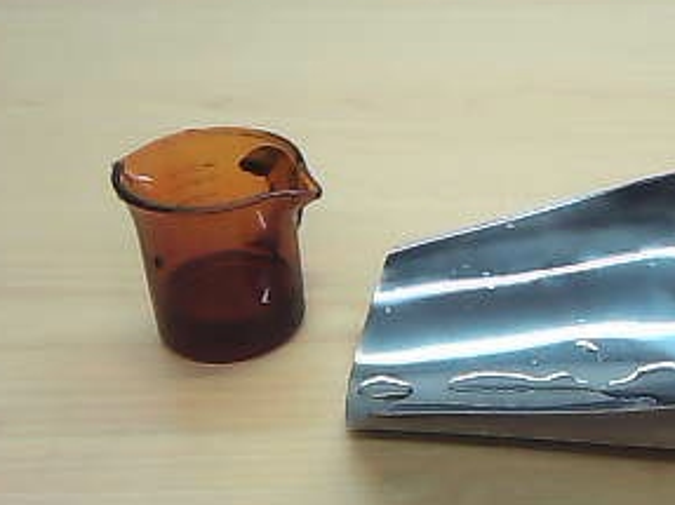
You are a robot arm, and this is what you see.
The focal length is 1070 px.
- viewer distance to the steel scoop seen at x=662, y=306: 334 mm
- the steel scoop seen at x=662, y=306 to the spot at pixel x=607, y=423 straight line: 60 mm
- distance camera to the spot at pixel x=257, y=431: 336 mm
- camera distance the spot at pixel x=408, y=125 minus the spot at pixel x=189, y=492: 196 mm
